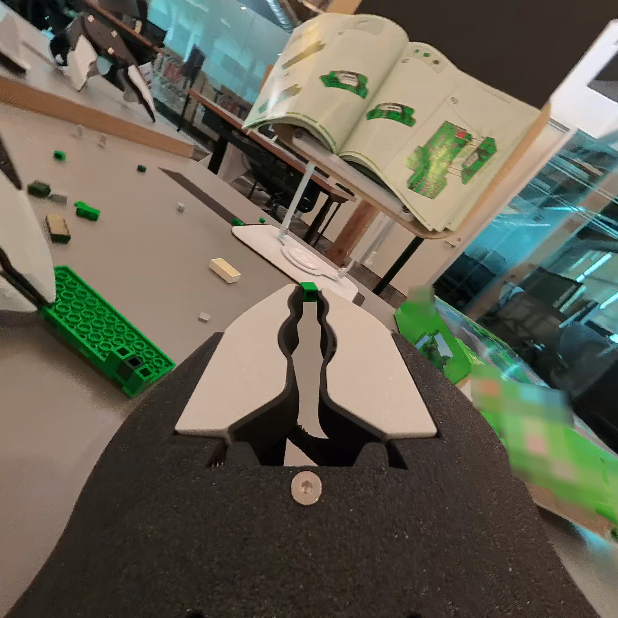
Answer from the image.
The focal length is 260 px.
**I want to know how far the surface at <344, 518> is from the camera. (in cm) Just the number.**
4.5

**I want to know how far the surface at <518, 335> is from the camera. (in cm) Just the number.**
291.6

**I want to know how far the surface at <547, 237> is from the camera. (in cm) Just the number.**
308.7

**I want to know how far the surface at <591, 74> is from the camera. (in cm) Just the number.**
251.6

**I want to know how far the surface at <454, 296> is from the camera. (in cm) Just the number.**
365.6

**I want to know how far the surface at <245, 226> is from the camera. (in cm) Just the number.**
44.9

